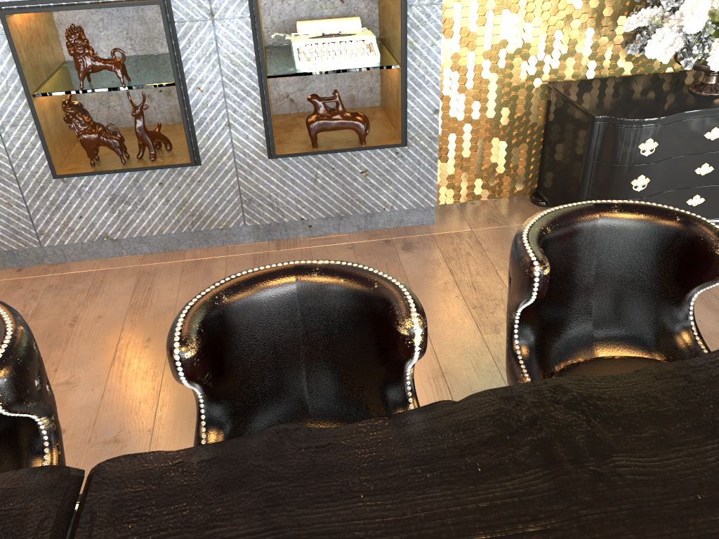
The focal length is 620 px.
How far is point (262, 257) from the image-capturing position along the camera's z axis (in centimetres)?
346

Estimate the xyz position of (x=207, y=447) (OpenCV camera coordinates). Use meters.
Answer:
(-0.28, 0.34, 1.14)

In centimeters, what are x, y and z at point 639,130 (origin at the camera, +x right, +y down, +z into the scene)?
(137, -65, 304)

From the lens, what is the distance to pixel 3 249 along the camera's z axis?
3.38 meters

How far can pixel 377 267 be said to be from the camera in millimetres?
3331

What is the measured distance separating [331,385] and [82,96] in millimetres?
2956

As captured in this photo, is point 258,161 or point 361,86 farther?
point 361,86

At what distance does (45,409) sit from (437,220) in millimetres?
2798

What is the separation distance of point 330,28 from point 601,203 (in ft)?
7.56

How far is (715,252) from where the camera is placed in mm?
1357

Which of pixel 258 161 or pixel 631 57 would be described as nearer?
pixel 258 161

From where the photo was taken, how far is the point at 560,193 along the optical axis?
3.57m

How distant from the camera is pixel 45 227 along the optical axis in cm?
335

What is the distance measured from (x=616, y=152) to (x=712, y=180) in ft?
2.11

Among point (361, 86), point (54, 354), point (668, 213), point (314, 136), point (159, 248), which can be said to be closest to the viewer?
point (668, 213)

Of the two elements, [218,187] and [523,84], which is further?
[523,84]

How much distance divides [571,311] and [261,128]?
2137 millimetres

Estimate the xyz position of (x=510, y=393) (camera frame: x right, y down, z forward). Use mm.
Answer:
(297, 255, 1221)

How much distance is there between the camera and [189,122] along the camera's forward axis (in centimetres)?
316

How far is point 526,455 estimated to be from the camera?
1092 mm

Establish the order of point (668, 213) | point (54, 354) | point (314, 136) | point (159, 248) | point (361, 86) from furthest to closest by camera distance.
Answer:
point (361, 86) → point (159, 248) → point (314, 136) → point (54, 354) → point (668, 213)

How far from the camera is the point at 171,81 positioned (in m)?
3.02

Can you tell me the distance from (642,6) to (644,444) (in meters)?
3.10
